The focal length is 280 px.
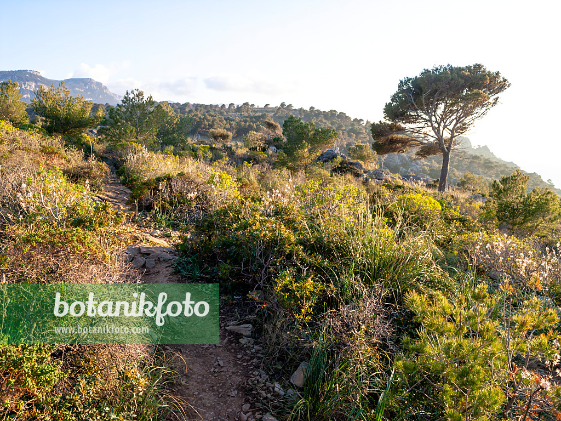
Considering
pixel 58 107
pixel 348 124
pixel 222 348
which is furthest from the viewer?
pixel 348 124

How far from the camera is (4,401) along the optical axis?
1496 millimetres

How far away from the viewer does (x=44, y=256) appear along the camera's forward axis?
2.27m

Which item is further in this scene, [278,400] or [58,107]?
[58,107]

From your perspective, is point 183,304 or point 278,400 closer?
point 278,400

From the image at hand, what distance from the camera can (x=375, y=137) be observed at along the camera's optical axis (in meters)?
18.3

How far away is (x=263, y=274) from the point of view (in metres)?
3.18

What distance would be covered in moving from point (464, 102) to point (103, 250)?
19242mm

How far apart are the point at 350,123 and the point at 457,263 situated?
225 feet

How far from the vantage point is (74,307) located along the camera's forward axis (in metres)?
1.96

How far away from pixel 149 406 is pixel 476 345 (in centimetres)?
219

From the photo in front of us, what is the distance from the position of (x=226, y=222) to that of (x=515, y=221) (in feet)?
26.6

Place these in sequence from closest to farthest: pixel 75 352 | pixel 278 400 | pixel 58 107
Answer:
pixel 75 352 < pixel 278 400 < pixel 58 107

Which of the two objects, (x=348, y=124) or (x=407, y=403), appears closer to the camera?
(x=407, y=403)

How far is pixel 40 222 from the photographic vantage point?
297cm

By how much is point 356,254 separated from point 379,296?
2.18 feet

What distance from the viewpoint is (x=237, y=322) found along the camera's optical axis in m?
3.03

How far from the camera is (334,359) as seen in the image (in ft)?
7.68

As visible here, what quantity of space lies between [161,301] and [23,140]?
7.90 meters

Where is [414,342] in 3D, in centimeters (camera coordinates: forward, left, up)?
(225, -109, -107)

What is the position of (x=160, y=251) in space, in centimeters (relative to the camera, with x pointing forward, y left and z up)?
(398, 173, -59)

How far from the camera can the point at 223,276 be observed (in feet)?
10.7

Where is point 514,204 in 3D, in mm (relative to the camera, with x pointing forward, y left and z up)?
(7664, -6486, 175)
